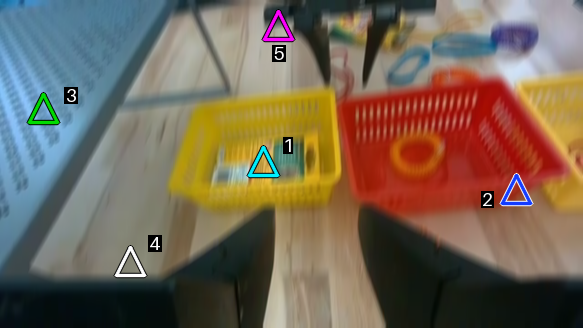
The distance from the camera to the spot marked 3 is 193 mm.
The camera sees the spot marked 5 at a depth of 514 mm.
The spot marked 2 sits 221 mm from the camera.
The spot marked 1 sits 314 mm from the camera.
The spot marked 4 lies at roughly 288 mm from the camera.
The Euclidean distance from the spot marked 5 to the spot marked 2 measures 440 mm.
